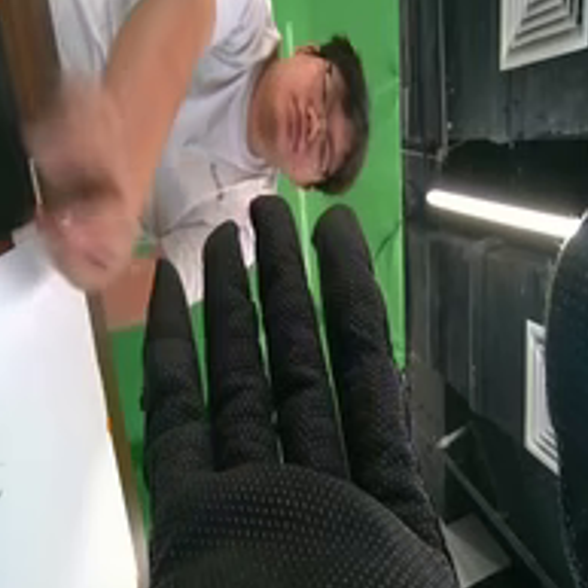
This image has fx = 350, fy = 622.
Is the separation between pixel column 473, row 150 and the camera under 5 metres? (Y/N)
Y

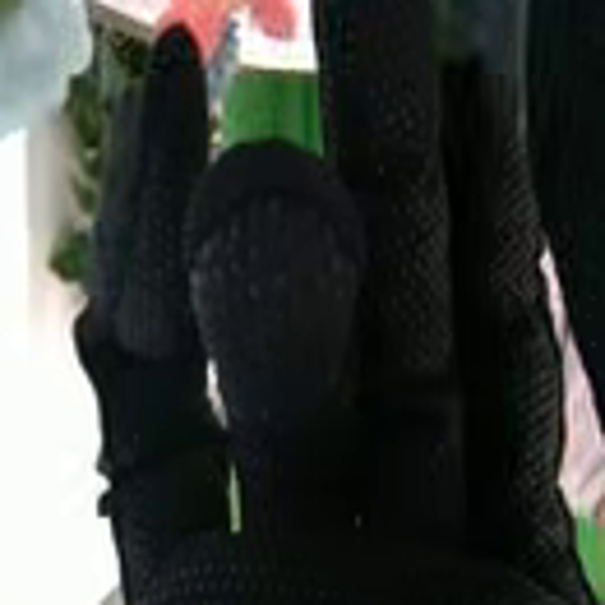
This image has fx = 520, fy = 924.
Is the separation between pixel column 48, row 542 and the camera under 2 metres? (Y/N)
N

